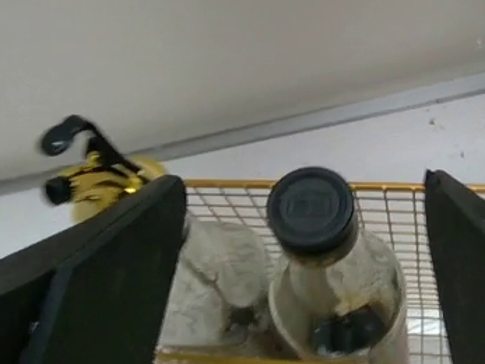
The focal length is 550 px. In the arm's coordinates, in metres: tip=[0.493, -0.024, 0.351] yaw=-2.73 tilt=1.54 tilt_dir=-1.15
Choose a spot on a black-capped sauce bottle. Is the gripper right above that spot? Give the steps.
Black-capped sauce bottle: pixel (312, 209)
Spot straight below the gripper: (334, 259)
Error right in the picture ≈ -0.006 m
Error up in the picture ≈ 0.014 m
Picture right, in the arm's axes = (cos(yaw), sin(yaw)) = (cos(-2.73), sin(-2.73)) = (-0.916, -0.400)
Picture up, in the arm's axes = (-sin(yaw), cos(yaw)) = (0.400, -0.916)
Move = error right × picture right + error up × picture up = -0.006 × (-0.916, -0.400) + 0.014 × (0.400, -0.916) = (0.011, -0.010) m
Target = tip + move = (0.493, -0.024) + (0.011, -0.010) = (0.504, -0.034) m
Distance to move = √(0.011² + (-0.010)²) = 0.015 m
Lined up (within 0.02 m)? 0.015 < 0.02, so yes
